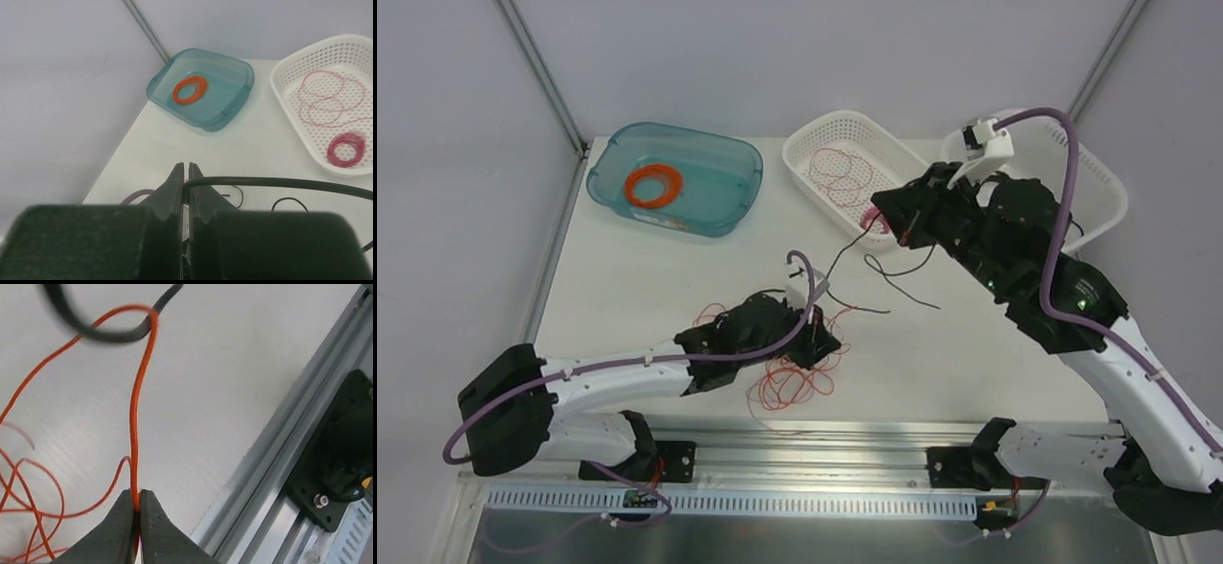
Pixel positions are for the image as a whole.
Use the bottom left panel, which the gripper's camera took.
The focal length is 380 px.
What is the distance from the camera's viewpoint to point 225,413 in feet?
1.180

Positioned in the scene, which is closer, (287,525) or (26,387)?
(26,387)

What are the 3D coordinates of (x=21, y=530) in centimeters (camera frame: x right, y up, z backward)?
(-11.1, -7.1, -23.7)

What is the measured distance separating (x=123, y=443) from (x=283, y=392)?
0.641 ft

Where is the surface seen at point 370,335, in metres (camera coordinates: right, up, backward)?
(0.237, 0.113, -0.528)

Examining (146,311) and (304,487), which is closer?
(146,311)

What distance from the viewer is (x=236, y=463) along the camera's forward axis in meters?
0.351

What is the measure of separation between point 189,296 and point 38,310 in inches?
5.94

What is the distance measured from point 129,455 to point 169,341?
115mm

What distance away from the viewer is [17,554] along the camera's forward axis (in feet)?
0.759

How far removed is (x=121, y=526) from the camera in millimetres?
100

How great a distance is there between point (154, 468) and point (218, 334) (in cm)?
15.7

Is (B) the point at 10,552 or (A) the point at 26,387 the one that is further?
(A) the point at 26,387

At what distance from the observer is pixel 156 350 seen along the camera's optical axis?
338mm

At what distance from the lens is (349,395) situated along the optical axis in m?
0.455

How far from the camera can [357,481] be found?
0.406 meters

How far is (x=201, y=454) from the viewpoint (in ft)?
1.094
